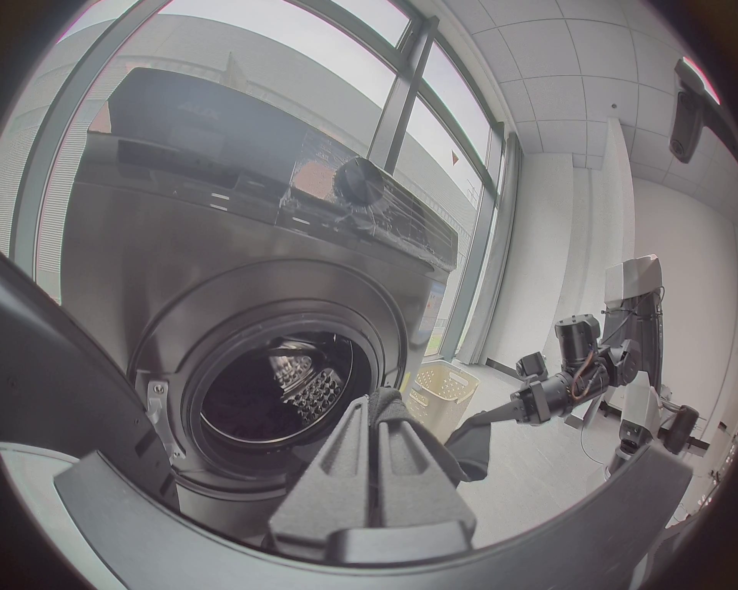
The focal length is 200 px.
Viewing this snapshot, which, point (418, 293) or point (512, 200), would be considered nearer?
point (418, 293)

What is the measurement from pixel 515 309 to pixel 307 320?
242.8 cm

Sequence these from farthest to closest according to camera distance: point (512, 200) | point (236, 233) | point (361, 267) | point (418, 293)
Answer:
point (512, 200) > point (418, 293) > point (361, 267) > point (236, 233)

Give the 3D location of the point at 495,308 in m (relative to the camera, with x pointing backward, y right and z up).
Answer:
(-2.074, 1.476, -0.167)

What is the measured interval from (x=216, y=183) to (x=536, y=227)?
2708 mm

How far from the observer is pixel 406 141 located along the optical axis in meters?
1.018

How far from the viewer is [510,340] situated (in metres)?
1.947

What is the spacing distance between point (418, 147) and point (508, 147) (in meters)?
1.741

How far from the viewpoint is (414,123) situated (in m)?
1.038

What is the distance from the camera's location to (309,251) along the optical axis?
0.207 meters

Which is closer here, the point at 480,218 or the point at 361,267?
the point at 361,267

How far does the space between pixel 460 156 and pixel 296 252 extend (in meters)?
1.907

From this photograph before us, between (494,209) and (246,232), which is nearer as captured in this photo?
(246,232)

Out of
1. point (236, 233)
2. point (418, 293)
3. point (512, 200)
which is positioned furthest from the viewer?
point (512, 200)

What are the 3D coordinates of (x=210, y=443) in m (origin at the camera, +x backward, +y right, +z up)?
(-0.192, -0.221, -0.210)

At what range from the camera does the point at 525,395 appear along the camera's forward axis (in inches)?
8.48

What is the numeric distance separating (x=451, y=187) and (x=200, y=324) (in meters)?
1.751

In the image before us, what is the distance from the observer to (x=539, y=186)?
1.736m

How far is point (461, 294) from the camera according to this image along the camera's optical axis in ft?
6.358

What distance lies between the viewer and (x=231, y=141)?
0.123m

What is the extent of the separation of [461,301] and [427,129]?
1584 millimetres

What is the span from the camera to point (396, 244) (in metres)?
0.280

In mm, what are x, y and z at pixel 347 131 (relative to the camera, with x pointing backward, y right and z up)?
(-810, -101, 801)
